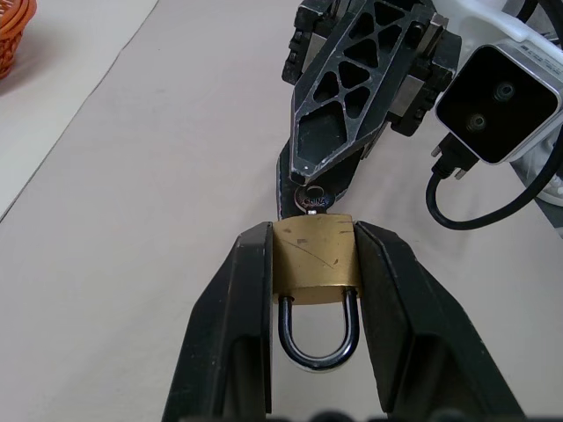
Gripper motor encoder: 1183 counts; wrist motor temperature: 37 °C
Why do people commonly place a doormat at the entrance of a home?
It allows people to wipe dirt and moisture from their shoes before entering.
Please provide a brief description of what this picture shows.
A brass padlock is held between two dark gripper fingers above a pale surface, with a second black robotic gripper reaching towards it.
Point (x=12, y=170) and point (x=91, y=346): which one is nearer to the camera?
Point (x=91, y=346)
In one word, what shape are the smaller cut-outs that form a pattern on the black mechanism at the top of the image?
Triangular
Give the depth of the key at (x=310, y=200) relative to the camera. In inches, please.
4.3 in
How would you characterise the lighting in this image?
Fairly even and moderately bright
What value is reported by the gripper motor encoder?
1183 counts
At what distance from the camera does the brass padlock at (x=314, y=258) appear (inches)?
3.7 in
